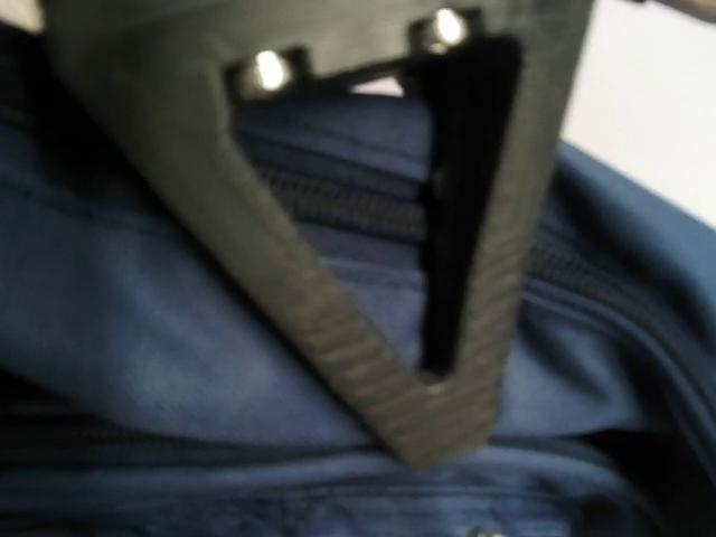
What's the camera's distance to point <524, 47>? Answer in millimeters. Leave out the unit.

66

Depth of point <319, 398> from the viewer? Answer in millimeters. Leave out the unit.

85

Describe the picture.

A blurry close-up shows a dark gripper part with two shiny bolts in front of a blue fabric item with dark zippers, with a pale background behind.

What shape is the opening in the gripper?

Roughly triangular

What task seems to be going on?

The gripper seems to be reaching for or handling a blue zippered item, perhaps a bag.

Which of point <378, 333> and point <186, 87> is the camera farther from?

point <378, 333>

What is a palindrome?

A palindrome is a word or phrase that reads the same forwards and backwards, such as "level".

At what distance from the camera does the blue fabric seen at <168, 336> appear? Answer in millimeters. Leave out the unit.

77

